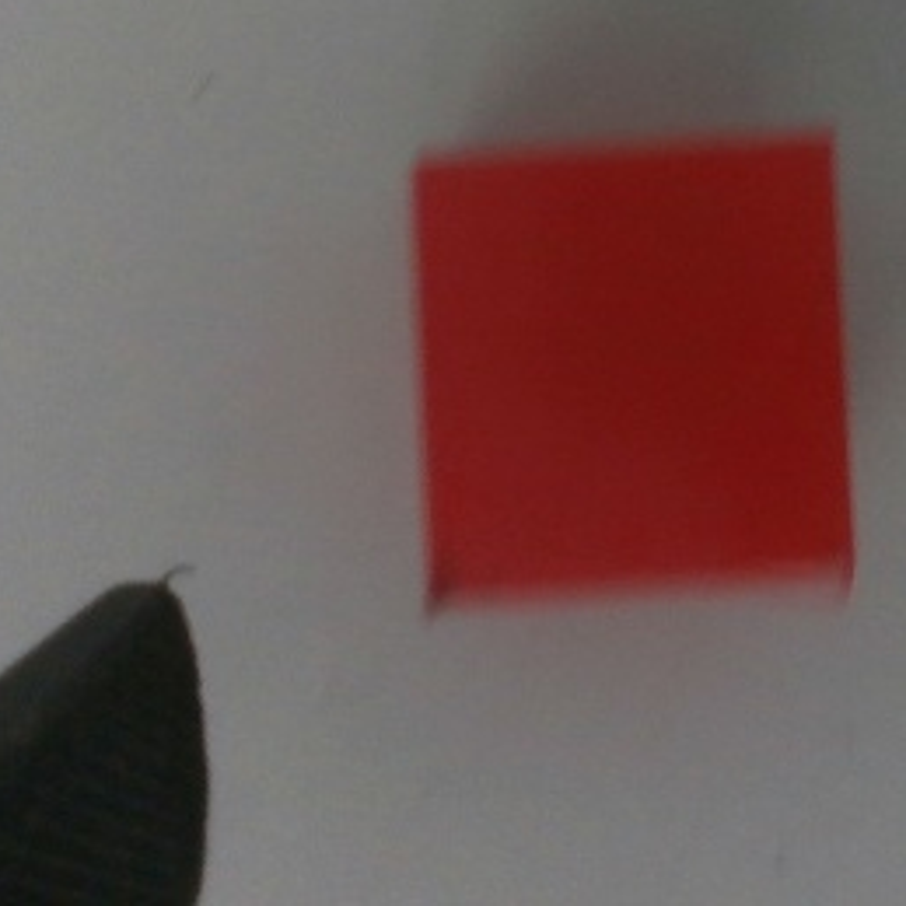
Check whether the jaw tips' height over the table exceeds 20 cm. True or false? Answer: false
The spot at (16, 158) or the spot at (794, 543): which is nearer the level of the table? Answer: the spot at (16, 158)
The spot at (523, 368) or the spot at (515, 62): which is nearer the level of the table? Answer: the spot at (515, 62)
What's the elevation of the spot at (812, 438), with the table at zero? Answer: 5.6 cm
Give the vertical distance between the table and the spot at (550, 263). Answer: 5.4 cm
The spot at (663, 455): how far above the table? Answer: 5.6 cm
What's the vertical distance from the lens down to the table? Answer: 23.1 cm
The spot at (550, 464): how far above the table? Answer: 5.5 cm
